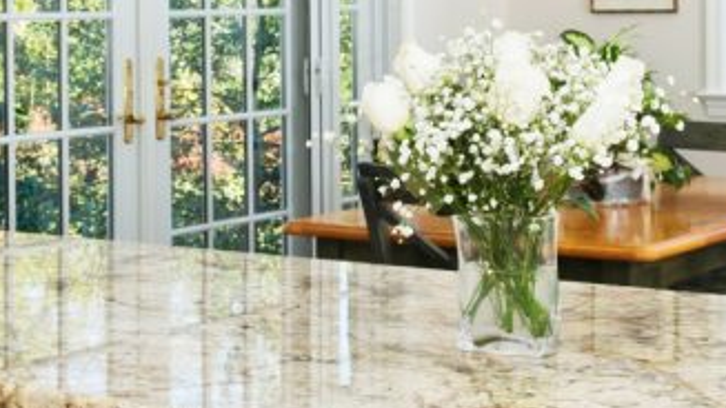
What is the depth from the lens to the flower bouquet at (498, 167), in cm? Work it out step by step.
Edges: (515, 30), (515, 346)
Actual span across the view ≈ 32.7 cm
Span in pixels = 346 - 30 = 316 px
Focal length ≈ 1800 px
Distance = focal length * actual span / span in pixels = 1800 * 32.7 / 316 = 186.3 cm
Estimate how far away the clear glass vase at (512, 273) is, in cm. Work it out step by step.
Edges: (505, 218), (505, 351)
Actual span across the view ≈ 13.9 cm
Span in pixels = 351 - 218 = 133 px
Distance = focal length * actual span / span in pixels = 1800 * 13.9 / 133 = 188.1 cm
